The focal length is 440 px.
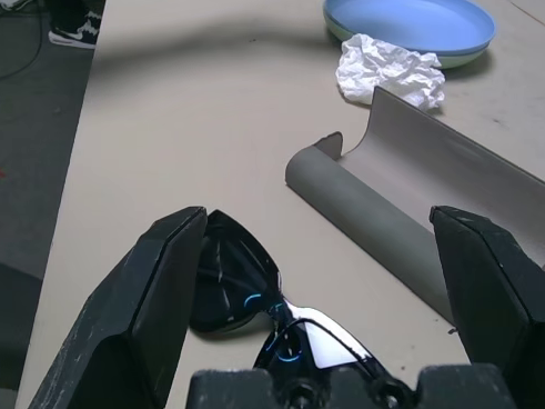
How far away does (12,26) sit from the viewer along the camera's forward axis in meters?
1.965

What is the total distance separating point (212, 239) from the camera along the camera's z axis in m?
0.236

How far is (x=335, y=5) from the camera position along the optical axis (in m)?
0.505

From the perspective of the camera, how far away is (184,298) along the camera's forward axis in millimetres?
108

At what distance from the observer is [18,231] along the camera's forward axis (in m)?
1.152

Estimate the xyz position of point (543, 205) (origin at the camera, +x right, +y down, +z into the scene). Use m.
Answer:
(0.157, 0.000, 0.250)

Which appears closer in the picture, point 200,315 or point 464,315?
point 464,315

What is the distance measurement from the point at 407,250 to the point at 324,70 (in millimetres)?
245

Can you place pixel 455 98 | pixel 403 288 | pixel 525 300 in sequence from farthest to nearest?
pixel 455 98 > pixel 403 288 > pixel 525 300

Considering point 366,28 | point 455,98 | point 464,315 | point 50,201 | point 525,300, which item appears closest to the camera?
point 525,300

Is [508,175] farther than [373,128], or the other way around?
[373,128]

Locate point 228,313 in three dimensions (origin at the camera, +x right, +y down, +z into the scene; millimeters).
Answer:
(-21, 53, 213)

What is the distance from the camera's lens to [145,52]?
408 mm

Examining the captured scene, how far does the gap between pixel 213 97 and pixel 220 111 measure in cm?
2.2

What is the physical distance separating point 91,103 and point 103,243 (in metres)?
0.146

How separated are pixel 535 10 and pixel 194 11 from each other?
0.521 metres

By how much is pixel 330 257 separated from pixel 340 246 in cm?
1.1

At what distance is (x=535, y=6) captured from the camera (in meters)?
0.660

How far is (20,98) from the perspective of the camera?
5.139 ft

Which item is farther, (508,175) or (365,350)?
(508,175)

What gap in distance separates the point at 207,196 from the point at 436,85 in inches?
8.31

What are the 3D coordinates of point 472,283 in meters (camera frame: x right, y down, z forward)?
(0.046, 0.018, 0.100)

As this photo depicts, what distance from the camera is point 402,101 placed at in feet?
0.963
